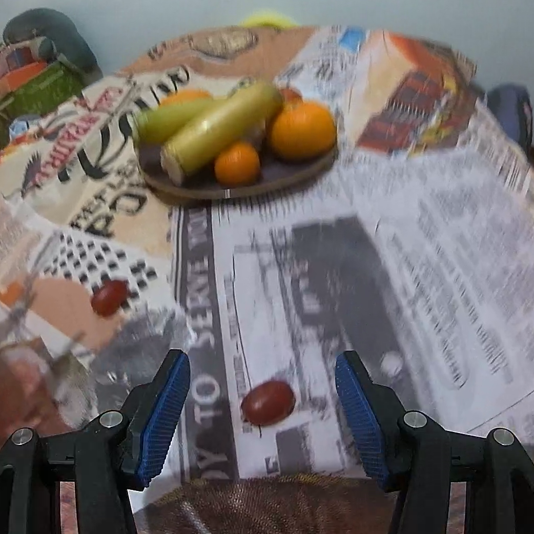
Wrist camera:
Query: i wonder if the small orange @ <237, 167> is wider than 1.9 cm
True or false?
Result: true
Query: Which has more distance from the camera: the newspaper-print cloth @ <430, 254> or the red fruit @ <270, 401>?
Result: the newspaper-print cloth
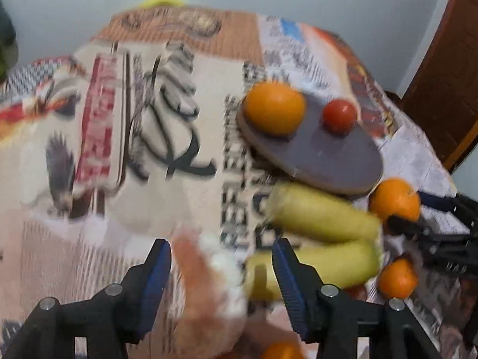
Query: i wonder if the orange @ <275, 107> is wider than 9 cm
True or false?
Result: false
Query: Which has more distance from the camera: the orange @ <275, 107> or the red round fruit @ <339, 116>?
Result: the red round fruit
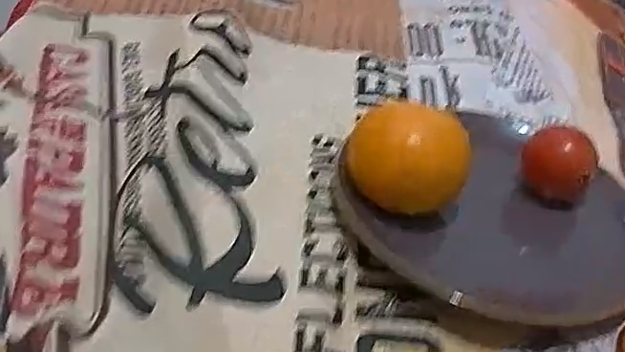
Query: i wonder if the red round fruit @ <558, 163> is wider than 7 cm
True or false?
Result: false
